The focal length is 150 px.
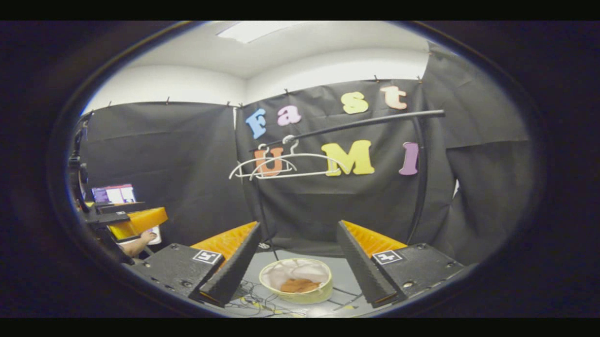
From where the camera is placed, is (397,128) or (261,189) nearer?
(397,128)

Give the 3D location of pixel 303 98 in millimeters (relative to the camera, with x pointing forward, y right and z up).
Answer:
(1083, 31, 666)

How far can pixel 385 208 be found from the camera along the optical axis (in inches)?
35.70

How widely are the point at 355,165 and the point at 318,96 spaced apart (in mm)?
681

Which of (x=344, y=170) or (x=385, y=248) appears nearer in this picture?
(x=385, y=248)

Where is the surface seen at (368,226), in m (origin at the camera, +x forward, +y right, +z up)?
(0.994, 0.552, -0.513)

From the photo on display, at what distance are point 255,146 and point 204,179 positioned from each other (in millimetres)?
602

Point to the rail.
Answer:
(357,123)

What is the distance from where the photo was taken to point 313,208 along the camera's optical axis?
1.218 meters

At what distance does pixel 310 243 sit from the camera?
4.080ft

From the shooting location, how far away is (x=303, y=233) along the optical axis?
1.295 metres

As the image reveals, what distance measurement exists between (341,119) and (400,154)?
0.506 m

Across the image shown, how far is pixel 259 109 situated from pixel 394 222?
1615mm

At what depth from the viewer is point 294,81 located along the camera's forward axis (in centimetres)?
125.6

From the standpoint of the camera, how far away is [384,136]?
2.791 feet

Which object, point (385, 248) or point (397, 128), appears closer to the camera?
point (385, 248)

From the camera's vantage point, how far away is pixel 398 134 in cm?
79.9

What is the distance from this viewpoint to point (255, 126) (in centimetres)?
131.0
